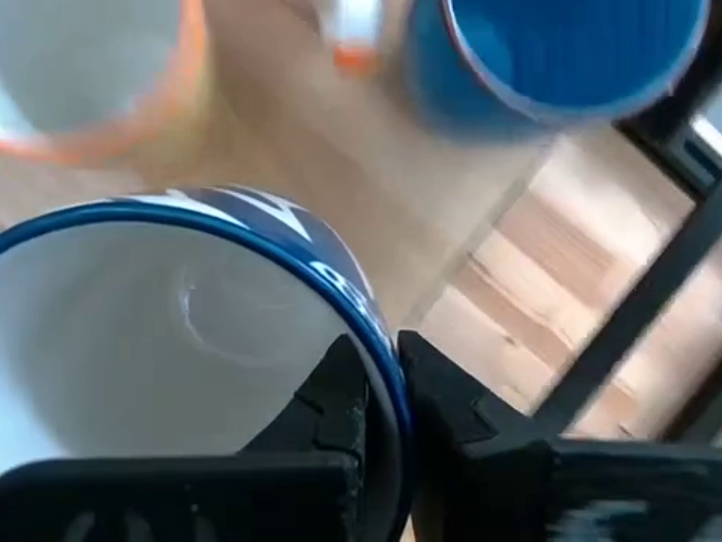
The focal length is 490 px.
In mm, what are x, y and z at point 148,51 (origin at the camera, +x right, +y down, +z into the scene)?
(-103, -105, 228)

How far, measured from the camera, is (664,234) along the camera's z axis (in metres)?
0.322

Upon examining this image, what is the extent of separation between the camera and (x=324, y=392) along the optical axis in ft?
0.247

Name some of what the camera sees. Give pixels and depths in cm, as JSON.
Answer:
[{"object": "blue-and-white patterned ceramic mug", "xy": [127, 369], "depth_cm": 12.8}]

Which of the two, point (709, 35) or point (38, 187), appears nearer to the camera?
point (38, 187)

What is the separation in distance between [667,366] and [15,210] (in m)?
0.413

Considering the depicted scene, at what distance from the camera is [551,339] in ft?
1.040

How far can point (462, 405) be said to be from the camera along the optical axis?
7.2 centimetres

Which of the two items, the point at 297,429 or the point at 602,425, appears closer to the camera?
the point at 297,429

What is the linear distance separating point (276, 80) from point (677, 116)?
244 millimetres

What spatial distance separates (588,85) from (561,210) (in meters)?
0.129

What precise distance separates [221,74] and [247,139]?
3.3 cm

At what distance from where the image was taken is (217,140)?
0.236m

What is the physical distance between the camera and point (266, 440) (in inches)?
2.39

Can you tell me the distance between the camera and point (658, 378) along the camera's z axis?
330 millimetres

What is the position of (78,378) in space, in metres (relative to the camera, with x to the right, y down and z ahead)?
(-0.071, 0.027, 0.118)

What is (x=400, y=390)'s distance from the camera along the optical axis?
80 millimetres

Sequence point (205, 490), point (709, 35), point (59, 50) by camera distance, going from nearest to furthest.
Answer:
point (205, 490), point (59, 50), point (709, 35)
